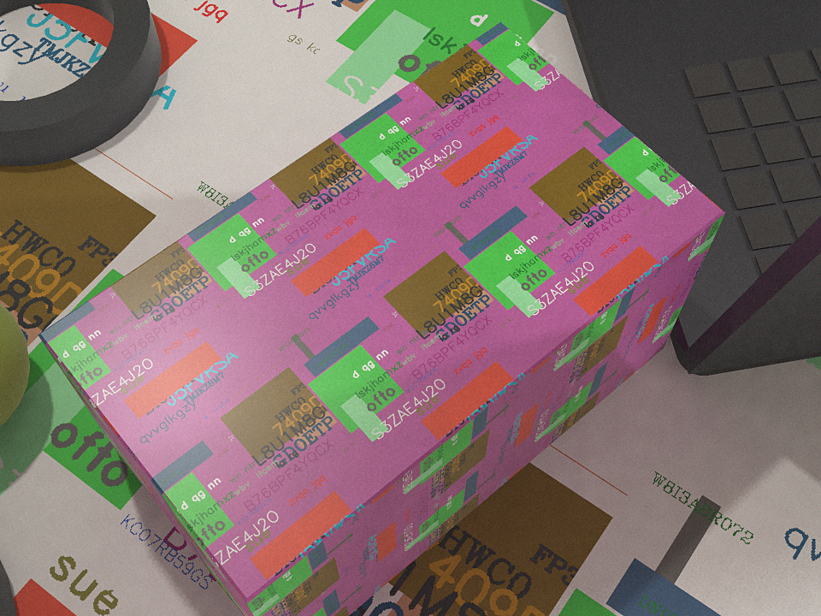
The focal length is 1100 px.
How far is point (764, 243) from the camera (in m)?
0.429
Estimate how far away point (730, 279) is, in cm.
42.3
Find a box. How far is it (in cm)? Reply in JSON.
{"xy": [389, 327], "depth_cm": 31.8}
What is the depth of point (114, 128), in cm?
46.7
